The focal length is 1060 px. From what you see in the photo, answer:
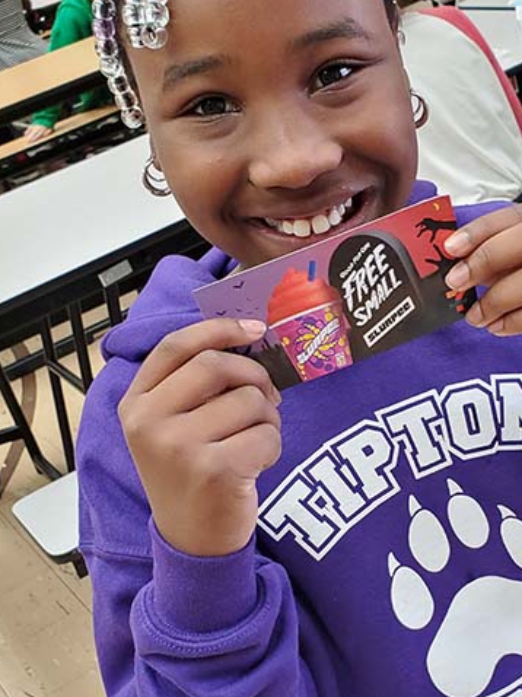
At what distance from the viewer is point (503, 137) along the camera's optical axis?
2603 millimetres

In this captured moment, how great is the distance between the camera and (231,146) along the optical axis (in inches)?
26.5

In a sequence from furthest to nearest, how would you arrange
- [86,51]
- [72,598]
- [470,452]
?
1. [86,51]
2. [72,598]
3. [470,452]

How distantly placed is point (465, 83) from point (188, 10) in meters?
1.97

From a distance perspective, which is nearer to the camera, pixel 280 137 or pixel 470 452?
pixel 280 137

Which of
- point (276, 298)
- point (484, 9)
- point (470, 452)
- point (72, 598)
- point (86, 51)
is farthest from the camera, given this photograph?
point (86, 51)

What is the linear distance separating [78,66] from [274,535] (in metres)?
4.65

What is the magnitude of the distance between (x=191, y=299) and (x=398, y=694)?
1.11 feet

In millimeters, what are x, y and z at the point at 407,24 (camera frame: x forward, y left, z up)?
(2521, -348, 758)

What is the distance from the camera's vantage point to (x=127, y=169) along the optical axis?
3413 mm

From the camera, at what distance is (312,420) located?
78cm

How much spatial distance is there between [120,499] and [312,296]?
0.73 ft

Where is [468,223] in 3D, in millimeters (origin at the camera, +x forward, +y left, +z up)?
(670, -133, 79)

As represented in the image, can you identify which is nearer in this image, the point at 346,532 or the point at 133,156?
the point at 346,532

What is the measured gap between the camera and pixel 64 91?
485 centimetres

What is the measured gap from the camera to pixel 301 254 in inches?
25.0

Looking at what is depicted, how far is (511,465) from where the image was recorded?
0.78 meters

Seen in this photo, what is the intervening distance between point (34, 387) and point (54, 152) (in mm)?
1741

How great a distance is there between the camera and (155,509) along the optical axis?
0.66 m

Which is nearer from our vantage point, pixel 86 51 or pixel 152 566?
pixel 152 566

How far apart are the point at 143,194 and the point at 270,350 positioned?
249 cm

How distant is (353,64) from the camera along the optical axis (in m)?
0.68

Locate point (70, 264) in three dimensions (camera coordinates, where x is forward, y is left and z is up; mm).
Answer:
(2739, 468, 204)
